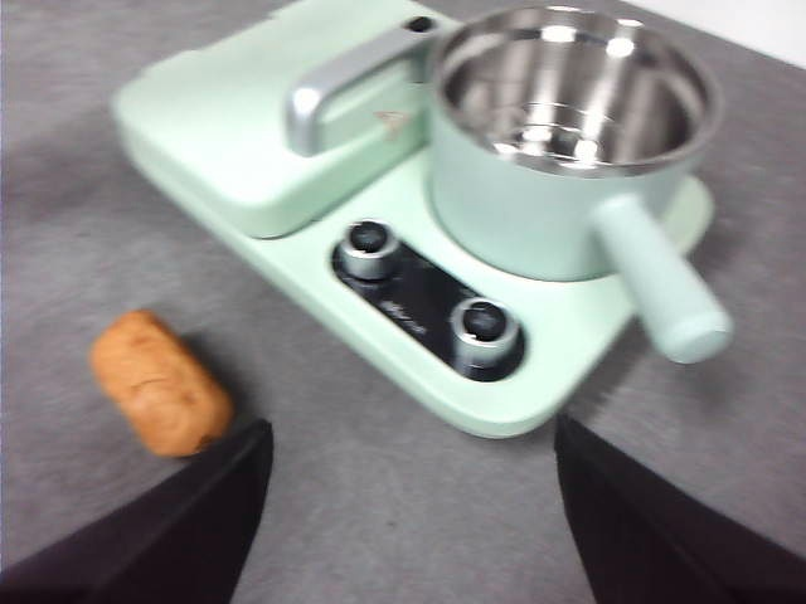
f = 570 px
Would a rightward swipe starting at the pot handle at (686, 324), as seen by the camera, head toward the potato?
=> no
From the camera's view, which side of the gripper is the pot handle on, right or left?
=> right
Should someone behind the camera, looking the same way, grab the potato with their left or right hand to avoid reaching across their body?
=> left
